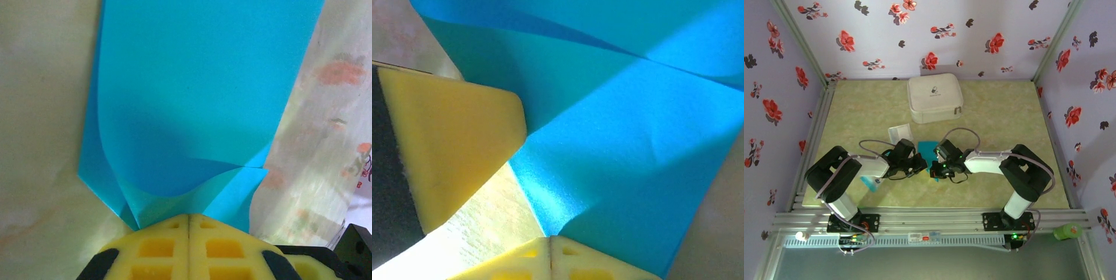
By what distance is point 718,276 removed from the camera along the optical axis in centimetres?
7.1

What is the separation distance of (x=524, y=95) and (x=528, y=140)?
1.3cm

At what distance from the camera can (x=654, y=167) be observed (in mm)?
71

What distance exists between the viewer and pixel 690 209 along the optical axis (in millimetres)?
69

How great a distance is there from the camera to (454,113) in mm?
63

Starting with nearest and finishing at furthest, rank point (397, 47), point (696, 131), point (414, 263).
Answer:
1. point (696, 131)
2. point (397, 47)
3. point (414, 263)

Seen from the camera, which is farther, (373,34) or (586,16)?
(373,34)

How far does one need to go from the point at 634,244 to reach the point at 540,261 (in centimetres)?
2.6

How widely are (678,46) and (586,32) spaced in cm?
2.2

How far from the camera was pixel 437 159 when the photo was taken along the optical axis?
2.32 inches

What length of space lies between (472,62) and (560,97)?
0.033m

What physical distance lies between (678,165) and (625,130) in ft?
0.048

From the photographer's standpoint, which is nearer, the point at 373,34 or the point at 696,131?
the point at 696,131

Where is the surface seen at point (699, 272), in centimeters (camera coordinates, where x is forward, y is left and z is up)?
(7.3, -3.5, -3.3)

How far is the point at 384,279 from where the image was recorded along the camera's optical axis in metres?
0.181

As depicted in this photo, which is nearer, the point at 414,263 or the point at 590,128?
the point at 590,128

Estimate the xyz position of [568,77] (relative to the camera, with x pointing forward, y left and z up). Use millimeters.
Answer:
(76, -3, 16)

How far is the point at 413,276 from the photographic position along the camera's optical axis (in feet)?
0.516

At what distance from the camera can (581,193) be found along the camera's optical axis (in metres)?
0.084

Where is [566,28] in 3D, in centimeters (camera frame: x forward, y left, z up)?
(7.3, -0.2, 2.8)

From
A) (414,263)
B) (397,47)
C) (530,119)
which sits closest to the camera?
(530,119)

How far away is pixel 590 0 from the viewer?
6.9 centimetres

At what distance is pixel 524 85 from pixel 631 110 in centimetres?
3.2
